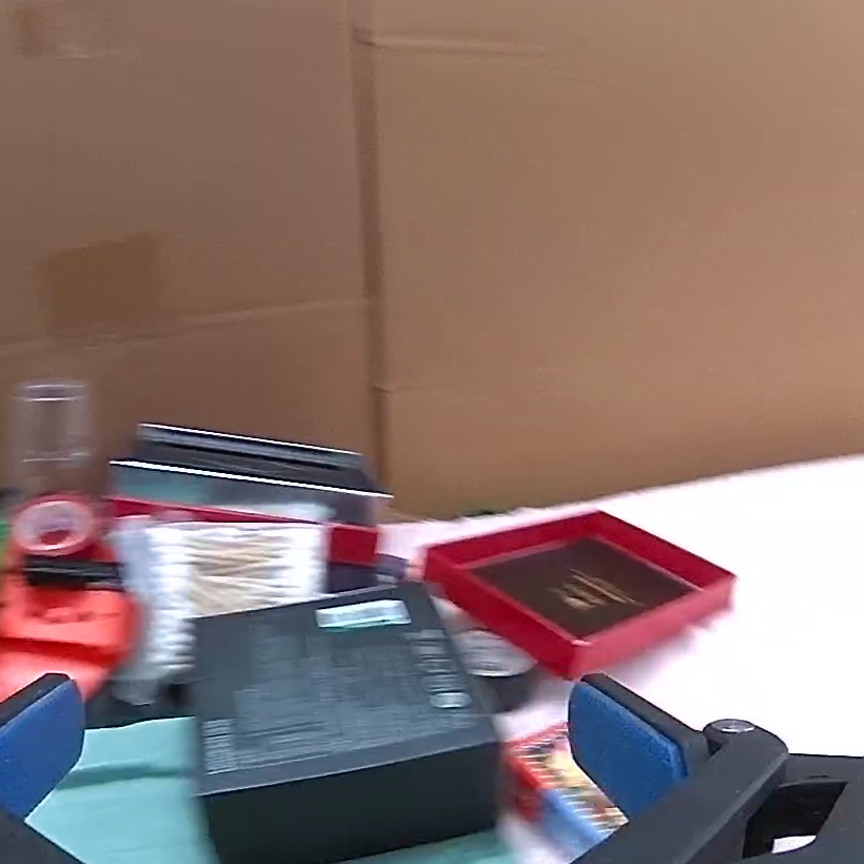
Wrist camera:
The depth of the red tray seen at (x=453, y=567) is 13.6 in.
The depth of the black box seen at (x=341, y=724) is 9.6 in.
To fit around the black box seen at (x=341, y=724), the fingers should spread 3.6 in.
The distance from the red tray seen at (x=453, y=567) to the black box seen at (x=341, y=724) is 4.8 in.
